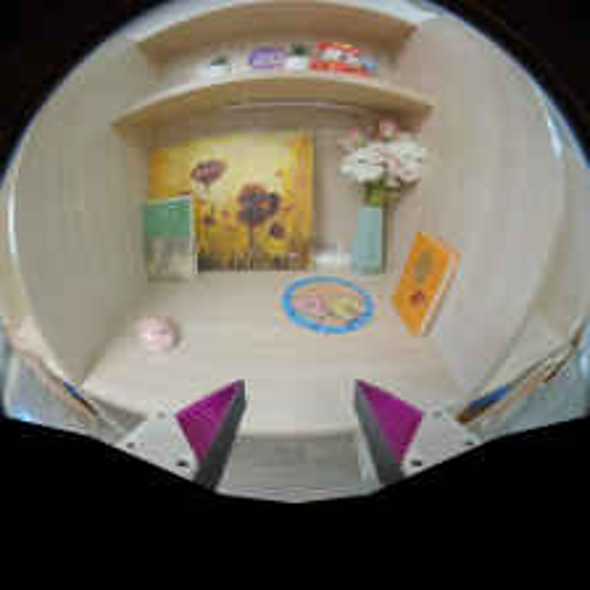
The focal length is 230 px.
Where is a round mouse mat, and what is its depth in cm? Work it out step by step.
Pixel: (327, 304)
Edges: (283, 305), (372, 305)
Size in the image = 372 - 283 = 89 px
True size ≈ 21.4 cm
Distance = focal length · true size / size in the image = 230 · 21.4 / 89 = 55.3 cm
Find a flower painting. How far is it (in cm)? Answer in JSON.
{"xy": [254, 201], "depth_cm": 57.8}
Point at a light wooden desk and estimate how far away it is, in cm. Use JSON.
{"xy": [264, 370], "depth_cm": 37.9}
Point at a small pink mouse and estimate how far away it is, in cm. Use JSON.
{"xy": [159, 335], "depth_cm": 38.9}
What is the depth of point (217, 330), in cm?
45.6
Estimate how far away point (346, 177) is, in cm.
62.0
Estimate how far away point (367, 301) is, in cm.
54.6
